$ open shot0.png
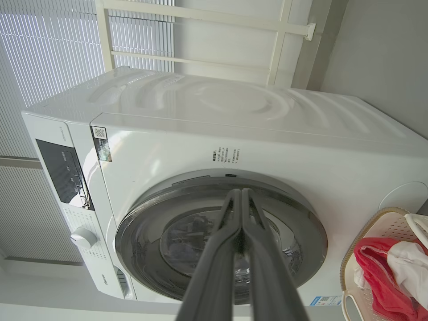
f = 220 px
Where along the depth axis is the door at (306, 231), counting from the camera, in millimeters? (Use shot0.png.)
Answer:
approximately 436 mm
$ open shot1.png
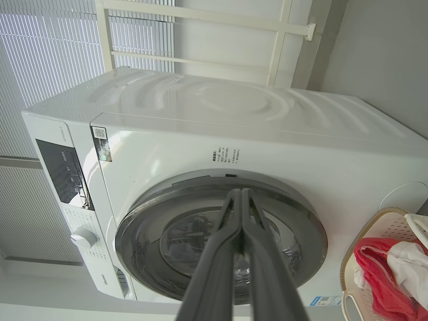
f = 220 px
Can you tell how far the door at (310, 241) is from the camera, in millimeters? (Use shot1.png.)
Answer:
approximately 452 mm
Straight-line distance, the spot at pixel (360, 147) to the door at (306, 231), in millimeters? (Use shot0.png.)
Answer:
approximately 199 mm
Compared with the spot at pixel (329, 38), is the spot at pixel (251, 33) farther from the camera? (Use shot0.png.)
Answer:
yes
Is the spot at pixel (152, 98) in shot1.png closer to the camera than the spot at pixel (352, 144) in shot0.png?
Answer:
no
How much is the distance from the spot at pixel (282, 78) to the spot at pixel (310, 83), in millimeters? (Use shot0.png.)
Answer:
approximately 260 mm
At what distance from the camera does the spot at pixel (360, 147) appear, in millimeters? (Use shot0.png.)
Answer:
approximately 389 mm
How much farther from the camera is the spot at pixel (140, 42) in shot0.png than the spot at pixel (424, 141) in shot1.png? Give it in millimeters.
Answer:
849 mm
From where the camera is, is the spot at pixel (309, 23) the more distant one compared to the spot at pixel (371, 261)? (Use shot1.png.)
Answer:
yes
